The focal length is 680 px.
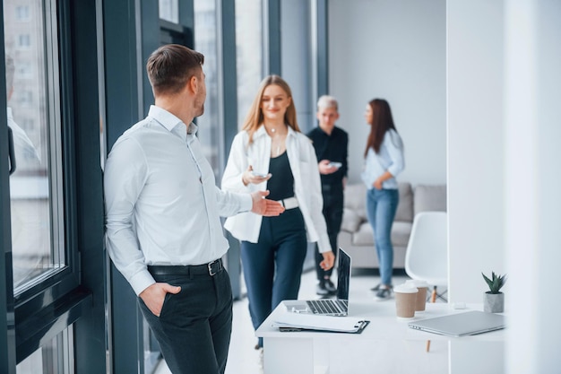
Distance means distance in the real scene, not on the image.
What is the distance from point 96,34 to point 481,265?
2217 mm

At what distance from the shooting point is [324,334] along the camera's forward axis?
2447 mm

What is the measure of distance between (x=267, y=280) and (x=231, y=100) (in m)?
2.26

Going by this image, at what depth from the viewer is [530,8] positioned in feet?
2.23

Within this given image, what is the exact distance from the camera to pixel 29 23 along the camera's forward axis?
215 centimetres

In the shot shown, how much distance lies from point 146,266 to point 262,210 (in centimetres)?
86

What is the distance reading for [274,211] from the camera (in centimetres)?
287

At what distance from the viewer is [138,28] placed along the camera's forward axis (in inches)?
150

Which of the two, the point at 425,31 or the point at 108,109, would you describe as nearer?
the point at 108,109

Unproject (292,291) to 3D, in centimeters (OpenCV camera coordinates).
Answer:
(7, 58, 377)

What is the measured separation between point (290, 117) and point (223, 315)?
1984 millimetres

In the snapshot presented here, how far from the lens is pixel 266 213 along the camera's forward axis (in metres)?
2.87

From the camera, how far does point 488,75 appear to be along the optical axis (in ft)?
11.2

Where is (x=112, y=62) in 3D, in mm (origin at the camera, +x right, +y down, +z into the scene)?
(-655, -486, 2658)

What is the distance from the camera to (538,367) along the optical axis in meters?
0.69

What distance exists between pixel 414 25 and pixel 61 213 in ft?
21.5

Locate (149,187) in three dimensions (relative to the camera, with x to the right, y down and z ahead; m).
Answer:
(-0.39, 0.00, 2.03)

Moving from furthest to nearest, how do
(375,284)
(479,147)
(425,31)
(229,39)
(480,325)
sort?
1. (425,31)
2. (375,284)
3. (229,39)
4. (479,147)
5. (480,325)

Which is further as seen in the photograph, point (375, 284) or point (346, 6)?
point (346, 6)

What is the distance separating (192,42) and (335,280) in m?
3.04

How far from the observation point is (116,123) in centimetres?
274

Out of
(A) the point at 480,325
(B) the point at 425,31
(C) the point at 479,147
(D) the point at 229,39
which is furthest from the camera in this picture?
(B) the point at 425,31

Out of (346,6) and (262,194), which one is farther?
(346,6)
